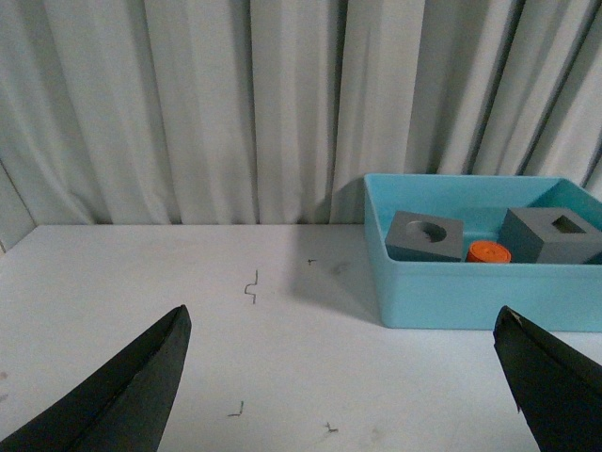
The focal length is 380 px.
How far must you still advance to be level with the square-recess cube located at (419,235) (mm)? ~334 millimeters
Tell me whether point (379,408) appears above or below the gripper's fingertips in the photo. below
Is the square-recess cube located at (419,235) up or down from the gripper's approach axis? down
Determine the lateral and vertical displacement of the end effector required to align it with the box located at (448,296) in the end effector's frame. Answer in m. right: 0.153 meters, down: 0.197 meters
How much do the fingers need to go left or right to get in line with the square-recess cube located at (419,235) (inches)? right: 5.6 inches
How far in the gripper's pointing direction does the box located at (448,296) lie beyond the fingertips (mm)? ~242 millimeters
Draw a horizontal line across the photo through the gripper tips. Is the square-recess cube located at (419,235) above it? yes
